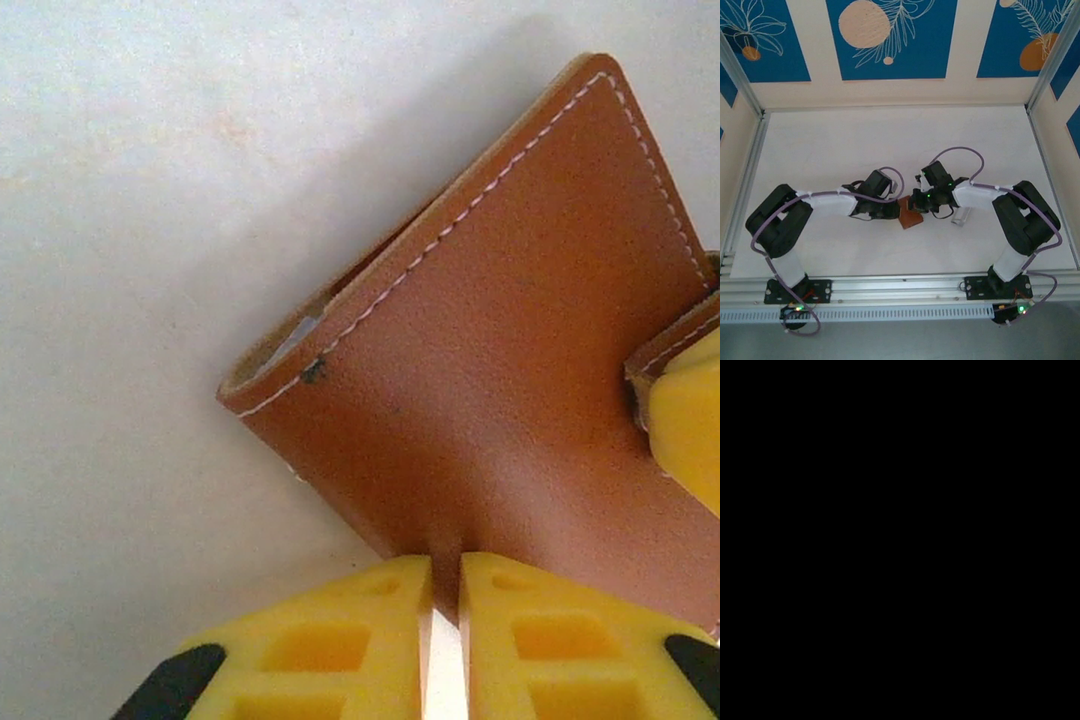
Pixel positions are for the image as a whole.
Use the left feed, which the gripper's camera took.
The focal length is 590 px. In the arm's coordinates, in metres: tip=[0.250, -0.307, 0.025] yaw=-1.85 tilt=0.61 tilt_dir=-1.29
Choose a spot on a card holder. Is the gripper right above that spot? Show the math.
Card holder: at (509, 376)
Where the gripper would land: (422, 560)
Gap right in the image ≈ 0.007 m
Gap up in the image ≈ 0.032 m
Image right, in the arm's axes = (cos(yaw), sin(yaw)) = (cos(-1.85), sin(-1.85)) = (-0.276, -0.961)
Image up, in the arm's axes = (-sin(yaw), cos(yaw)) = (0.961, -0.276)
Move = gap right * image right + gap up * image up = 0.007 * (-0.276, -0.961) + 0.032 * (0.961, -0.276) = (0.029, -0.016) m
Goal = tip + move = (0.250, -0.307) + (0.029, -0.016) = (0.279, -0.323) m
Length of the move = sqrt(0.029^2 + (-0.016)^2) = 0.033 m
Lined up (within 0.02 m)? 0.033 >= 0.02, so no
